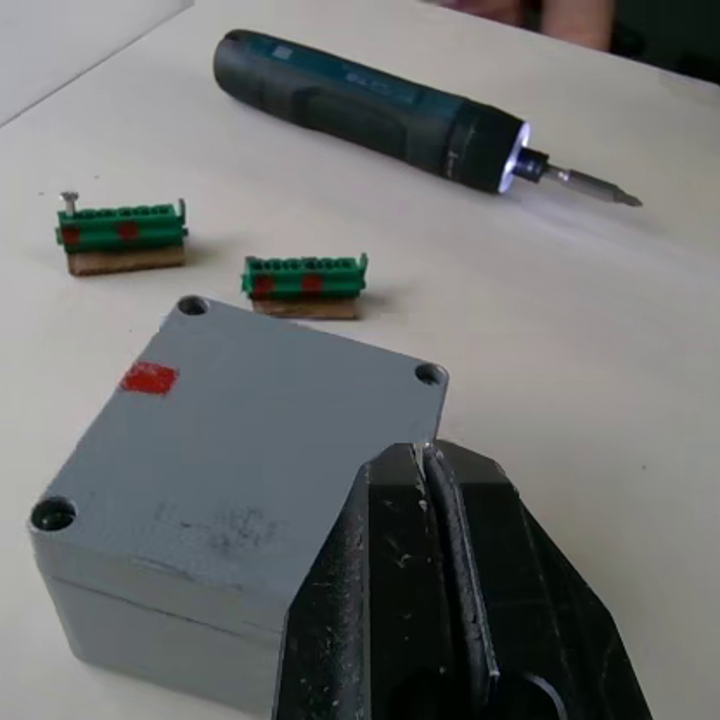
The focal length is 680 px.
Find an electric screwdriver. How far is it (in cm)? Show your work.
Position in the image: (469, 142)
Edges: (215, 52), (641, 203)
Apparent span = sqrt((641 - 215)^2 + (203 - 52)^2) = 452 px
Physical span ≈ 23.4 cm
Distance from the camera = focal length * physical span / apparent span = 680 * 23.4 / 452 = 35.2 cm
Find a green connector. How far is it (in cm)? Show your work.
Position in the image: (296, 277)
Edges: (242, 278), (364, 275)
Apparent span = sqrt((364 - 242)^2 + (278 - 275)^2) = 122 px
Physical span ≈ 4.6 cm
Distance from the camera = focal length * physical span / apparent span = 680 * 4.6 / 122 = 25.6 cm
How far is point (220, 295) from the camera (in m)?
0.257
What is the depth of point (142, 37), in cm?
39.6
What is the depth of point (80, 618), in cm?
14.2
